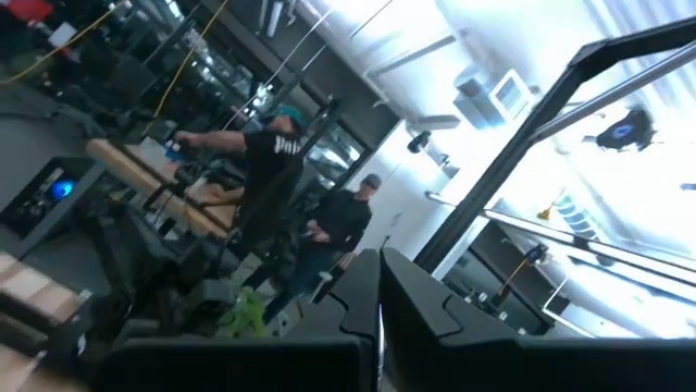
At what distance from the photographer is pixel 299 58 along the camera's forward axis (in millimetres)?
4291

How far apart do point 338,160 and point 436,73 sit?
5.672ft

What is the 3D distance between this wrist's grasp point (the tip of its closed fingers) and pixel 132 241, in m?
0.629

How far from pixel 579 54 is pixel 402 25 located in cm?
289.2

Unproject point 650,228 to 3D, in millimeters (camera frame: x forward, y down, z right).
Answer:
(2812, 231, 2426)

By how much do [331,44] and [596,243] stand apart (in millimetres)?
3566

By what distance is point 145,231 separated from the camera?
0.615m

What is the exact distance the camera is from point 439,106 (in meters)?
3.975

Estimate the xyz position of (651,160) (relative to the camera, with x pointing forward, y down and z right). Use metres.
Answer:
(2.269, -0.253, 1.964)

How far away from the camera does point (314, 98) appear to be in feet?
14.596

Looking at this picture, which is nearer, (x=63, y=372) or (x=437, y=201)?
(x=63, y=372)

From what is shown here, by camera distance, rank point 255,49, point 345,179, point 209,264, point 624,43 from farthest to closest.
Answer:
point 345,179 > point 255,49 > point 624,43 > point 209,264

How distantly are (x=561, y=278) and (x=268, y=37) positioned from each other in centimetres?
466.3

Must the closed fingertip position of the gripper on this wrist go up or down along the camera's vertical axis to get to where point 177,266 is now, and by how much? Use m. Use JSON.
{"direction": "down", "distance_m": 0.084}

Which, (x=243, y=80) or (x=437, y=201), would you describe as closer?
(x=243, y=80)

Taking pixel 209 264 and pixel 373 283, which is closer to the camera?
pixel 373 283

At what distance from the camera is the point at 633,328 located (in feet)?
12.769

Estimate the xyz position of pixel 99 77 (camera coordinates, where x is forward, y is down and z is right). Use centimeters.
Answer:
(350.7, -122.3, -252.6)

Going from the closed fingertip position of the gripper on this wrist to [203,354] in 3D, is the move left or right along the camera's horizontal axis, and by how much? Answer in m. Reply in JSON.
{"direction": "left", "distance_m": 0.025}

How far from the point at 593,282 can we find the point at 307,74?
4.266m

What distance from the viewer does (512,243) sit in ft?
14.672

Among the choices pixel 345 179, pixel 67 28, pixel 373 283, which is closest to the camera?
pixel 373 283

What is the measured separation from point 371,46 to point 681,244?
3.350 meters

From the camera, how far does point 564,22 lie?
2.036 metres

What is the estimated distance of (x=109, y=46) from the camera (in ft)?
11.686

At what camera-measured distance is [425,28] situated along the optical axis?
121.26 inches

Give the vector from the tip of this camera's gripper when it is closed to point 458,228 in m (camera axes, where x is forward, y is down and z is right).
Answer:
(0.563, 0.035, 0.196)
